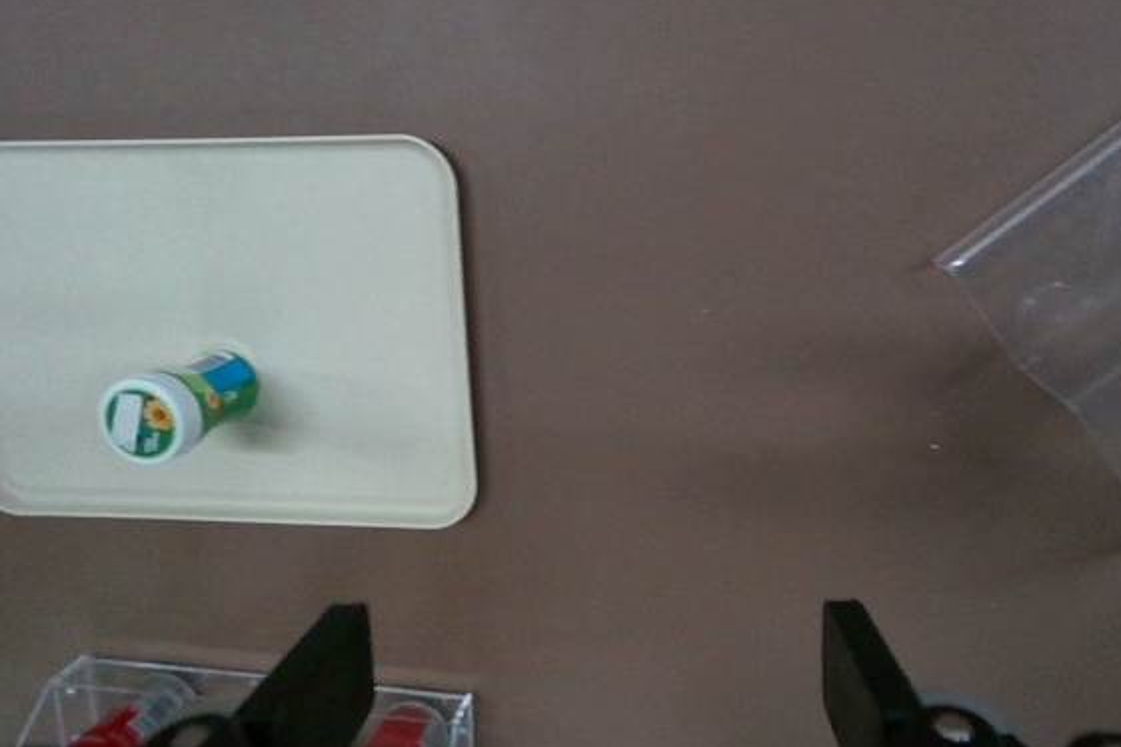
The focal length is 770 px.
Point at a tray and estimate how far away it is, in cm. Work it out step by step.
Position in the image: (338, 262)
Edge pixels: (238, 140), (238, 522)
Apparent size = 522 − 140 = 382 px
Real size ≈ 27.1 cm
Depth = focal length × real size / apparent size = 770 × 27.1 / 382 = 54.6 cm
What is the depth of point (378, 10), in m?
0.471
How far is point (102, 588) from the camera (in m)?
0.584
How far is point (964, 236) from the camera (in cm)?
47.3
